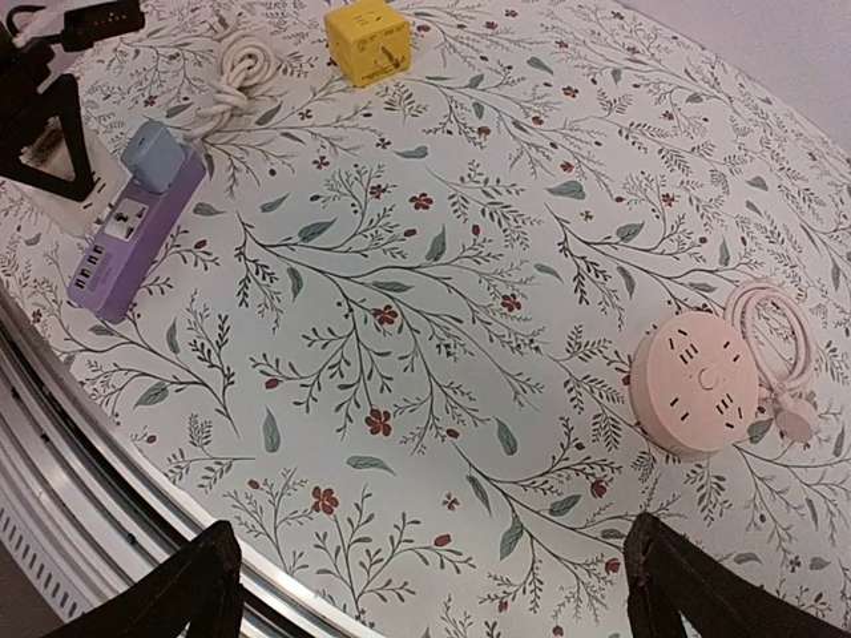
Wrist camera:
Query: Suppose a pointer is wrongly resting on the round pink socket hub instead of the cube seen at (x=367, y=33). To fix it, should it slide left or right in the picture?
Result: left
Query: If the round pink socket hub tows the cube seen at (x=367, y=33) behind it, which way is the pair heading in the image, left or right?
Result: right
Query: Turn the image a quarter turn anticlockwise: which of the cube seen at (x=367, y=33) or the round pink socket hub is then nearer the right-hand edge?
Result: the round pink socket hub
